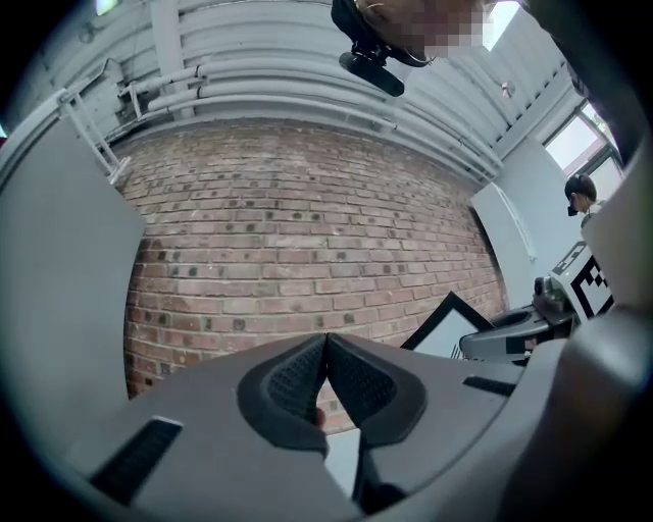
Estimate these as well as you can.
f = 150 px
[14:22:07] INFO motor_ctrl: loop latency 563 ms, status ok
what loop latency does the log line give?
563 ms
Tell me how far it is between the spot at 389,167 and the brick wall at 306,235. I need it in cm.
88.1
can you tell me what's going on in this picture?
a fisheye view past a dark gripper shows a room with a brick wall, white pipes overhead, and people wearing dark headgear near some equipment.
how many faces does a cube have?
a cube has six faces.
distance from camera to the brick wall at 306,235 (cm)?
62.6
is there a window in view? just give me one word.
yes
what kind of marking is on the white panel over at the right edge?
black and white checkered squares
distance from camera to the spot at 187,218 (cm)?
53.0
